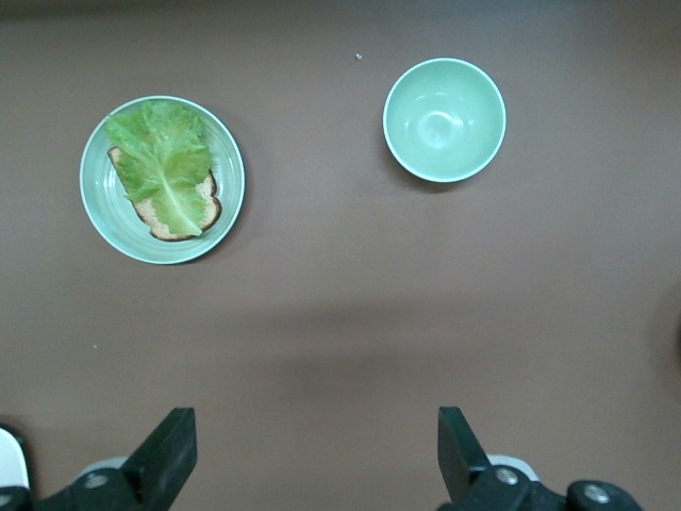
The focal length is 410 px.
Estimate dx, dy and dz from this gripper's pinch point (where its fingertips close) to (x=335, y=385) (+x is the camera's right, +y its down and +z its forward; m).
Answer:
(0.000, 0.097, 0.358)

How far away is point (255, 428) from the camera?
52.8 centimetres

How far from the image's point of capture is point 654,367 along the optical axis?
514mm

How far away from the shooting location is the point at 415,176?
19.94 inches

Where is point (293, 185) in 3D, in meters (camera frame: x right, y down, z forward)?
(-0.063, -0.092, 0.510)

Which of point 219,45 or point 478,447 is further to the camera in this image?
point 219,45

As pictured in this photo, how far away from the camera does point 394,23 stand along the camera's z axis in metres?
0.496

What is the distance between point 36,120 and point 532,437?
742 millimetres

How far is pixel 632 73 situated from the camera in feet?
1.618

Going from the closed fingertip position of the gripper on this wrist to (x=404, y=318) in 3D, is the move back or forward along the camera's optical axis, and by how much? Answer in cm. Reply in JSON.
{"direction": "forward", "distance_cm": 35.2}

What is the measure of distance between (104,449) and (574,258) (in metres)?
0.650

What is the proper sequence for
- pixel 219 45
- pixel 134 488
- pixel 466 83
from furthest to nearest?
1. pixel 219 45
2. pixel 466 83
3. pixel 134 488

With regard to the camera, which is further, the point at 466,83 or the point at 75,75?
the point at 75,75

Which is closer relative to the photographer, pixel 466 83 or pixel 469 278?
pixel 466 83

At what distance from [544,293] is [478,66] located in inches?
11.41

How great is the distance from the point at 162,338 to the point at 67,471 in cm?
22.2

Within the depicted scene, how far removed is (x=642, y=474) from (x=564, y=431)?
113 mm

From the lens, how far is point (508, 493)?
97mm

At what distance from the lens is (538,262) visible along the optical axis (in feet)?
1.671

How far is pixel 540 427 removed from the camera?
0.522 meters

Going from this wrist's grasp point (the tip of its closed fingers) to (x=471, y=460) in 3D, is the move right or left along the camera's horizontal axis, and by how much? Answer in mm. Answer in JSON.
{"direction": "right", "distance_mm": 46}

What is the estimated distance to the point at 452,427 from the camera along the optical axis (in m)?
0.131

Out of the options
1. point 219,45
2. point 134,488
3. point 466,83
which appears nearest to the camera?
point 134,488

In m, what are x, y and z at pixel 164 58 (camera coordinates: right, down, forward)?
(-0.221, -0.249, 0.504)

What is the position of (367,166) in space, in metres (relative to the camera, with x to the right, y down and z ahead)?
(0.029, -0.115, 0.507)

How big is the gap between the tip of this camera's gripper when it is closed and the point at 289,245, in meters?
0.364

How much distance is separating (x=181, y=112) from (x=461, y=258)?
1.244ft
